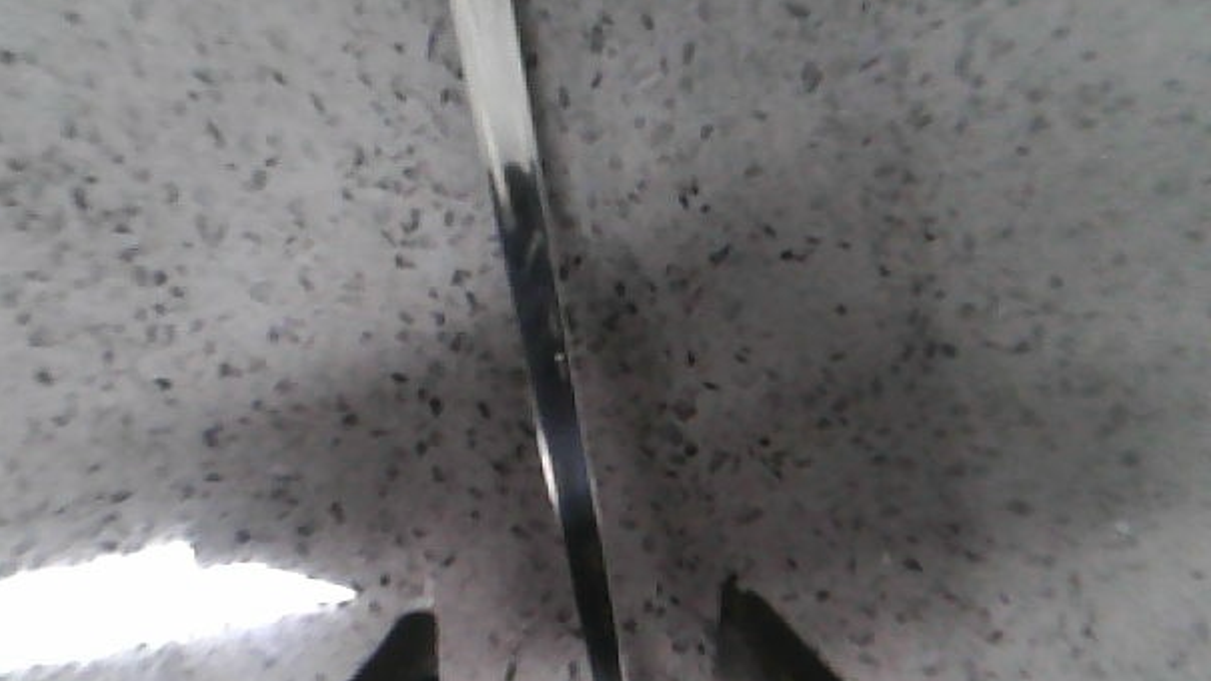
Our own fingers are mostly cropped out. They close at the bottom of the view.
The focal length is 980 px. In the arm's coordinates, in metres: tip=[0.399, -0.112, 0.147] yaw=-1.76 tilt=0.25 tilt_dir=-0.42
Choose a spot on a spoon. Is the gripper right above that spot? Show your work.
Spoon: pixel (551, 409)
Spot straight below the gripper: (573, 590)
Offset right in the picture: about -0.003 m
Offset up in the picture: about 0.028 m
Picture right, in the arm's axes = (cos(yaw), sin(yaw)) = (cos(-1.76), sin(-1.76)) = (-0.188, -0.982)
Picture up, in the arm's axes = (-sin(yaw), cos(yaw)) = (0.982, -0.188)
Move = offset right * picture right + offset up * picture up = -0.003 * (-0.188, -0.982) + 0.028 * (0.982, -0.188) = (0.028, -0.002) m
New position = tip + move = (0.399, -0.112) + (0.028, -0.002) = (0.427, -0.114) m
Distance to move = sqrt(0.028^2 + (-0.002)^2) = 0.028 m
Lined up (within 0.02 m)? 0.028 >= 0.02, so no
